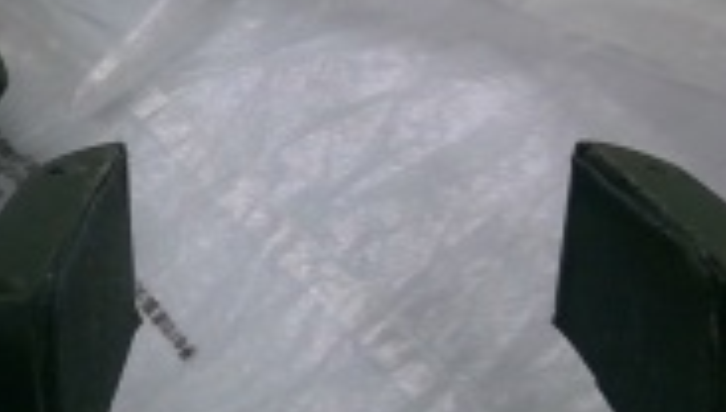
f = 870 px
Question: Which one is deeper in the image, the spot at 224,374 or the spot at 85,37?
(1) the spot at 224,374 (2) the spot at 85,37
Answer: (2)

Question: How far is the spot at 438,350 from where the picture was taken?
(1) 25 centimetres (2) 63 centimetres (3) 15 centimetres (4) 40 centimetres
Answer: (3)

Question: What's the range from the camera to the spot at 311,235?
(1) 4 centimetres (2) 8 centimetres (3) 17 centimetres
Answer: (3)

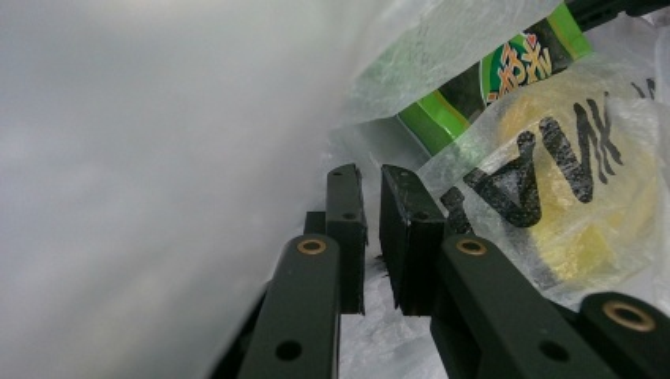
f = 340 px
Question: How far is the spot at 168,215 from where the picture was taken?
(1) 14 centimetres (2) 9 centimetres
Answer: (2)

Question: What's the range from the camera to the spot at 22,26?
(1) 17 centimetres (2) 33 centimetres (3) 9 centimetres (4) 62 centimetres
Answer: (3)

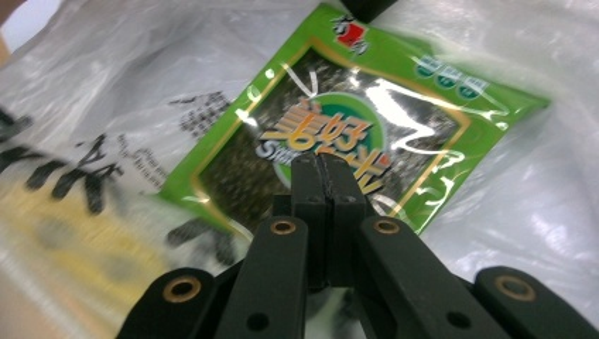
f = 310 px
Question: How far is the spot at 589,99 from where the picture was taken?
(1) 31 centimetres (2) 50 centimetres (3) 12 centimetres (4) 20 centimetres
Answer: (3)

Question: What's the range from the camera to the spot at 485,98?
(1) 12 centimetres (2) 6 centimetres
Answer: (1)

